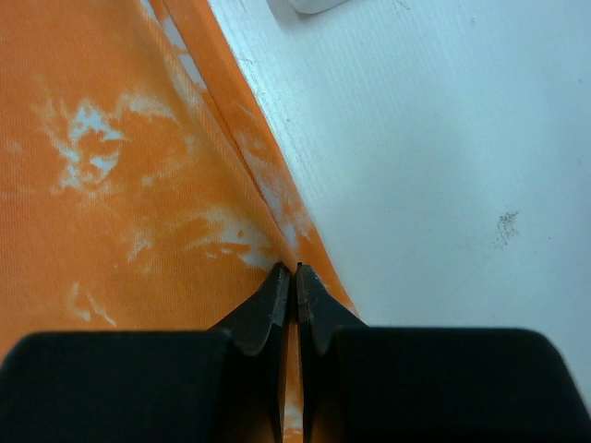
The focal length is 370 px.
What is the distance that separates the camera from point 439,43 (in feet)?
0.606

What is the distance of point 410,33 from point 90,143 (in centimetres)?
16.0

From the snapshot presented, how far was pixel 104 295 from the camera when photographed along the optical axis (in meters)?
0.161

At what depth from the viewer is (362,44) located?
0.179 m

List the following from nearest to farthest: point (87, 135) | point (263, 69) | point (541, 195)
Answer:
1. point (87, 135)
2. point (263, 69)
3. point (541, 195)

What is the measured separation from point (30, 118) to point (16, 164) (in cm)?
2.0

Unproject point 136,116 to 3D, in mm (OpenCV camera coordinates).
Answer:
(-66, -44, 154)

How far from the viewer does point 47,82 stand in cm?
14.8

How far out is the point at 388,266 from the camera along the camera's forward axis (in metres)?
0.200

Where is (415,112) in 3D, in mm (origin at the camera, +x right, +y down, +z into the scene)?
(64, -56, 189)

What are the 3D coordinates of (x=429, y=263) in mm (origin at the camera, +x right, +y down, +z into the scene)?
(77, 24, 204)

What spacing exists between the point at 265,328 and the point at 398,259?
13.7 cm

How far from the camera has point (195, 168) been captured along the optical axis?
16.1 cm

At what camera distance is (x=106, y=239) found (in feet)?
0.520

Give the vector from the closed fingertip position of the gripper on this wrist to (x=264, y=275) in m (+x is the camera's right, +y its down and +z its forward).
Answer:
(-0.013, 0.005, 0.023)

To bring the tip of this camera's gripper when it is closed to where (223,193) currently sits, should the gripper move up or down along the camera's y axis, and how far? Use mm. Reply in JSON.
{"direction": "up", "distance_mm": 33}

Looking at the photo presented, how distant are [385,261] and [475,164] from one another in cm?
7.3

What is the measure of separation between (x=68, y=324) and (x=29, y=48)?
0.384 ft

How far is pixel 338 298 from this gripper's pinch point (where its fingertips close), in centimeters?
5.3

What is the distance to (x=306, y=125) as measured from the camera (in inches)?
7.13

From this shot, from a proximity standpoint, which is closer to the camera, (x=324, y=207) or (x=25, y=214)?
(x=25, y=214)

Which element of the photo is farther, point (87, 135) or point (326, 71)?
point (326, 71)

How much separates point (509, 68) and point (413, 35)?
5.7cm

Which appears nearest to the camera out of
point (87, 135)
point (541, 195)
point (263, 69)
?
point (87, 135)

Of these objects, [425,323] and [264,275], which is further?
[425,323]

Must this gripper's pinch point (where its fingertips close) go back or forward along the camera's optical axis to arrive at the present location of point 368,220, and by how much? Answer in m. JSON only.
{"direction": "forward", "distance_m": 0.045}

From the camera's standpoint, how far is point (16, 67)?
0.146 metres
